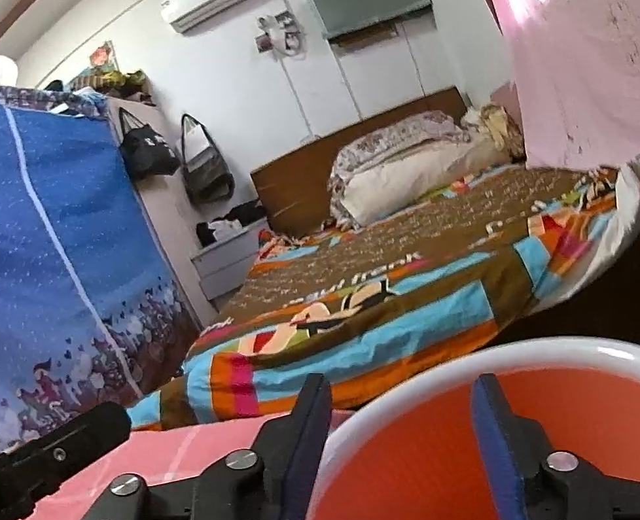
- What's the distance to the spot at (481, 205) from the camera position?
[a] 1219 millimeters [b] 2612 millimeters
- a
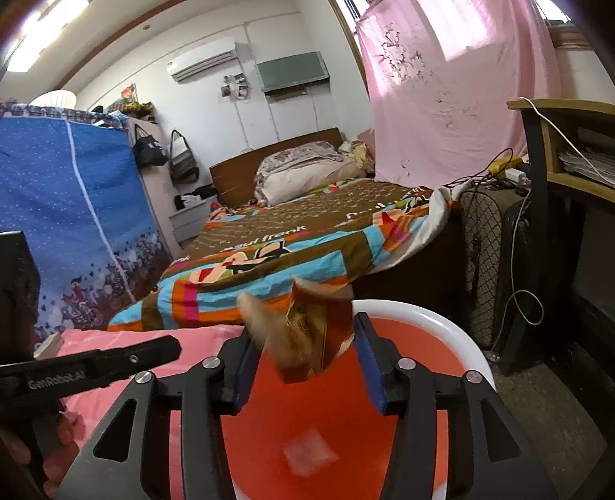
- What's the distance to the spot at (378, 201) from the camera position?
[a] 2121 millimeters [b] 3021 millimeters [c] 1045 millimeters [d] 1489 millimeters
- c
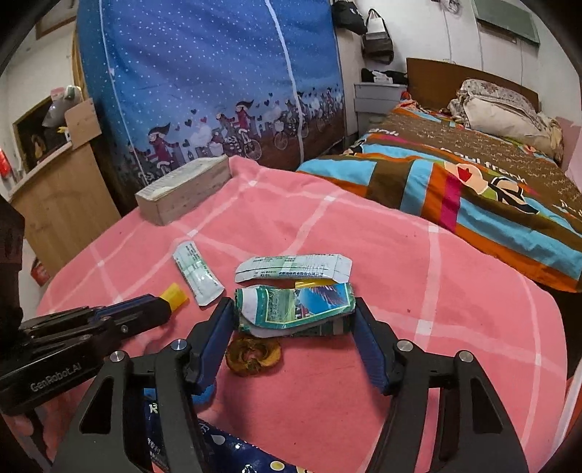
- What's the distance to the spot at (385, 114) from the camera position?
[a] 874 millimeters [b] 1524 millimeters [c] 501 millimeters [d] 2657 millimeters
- b
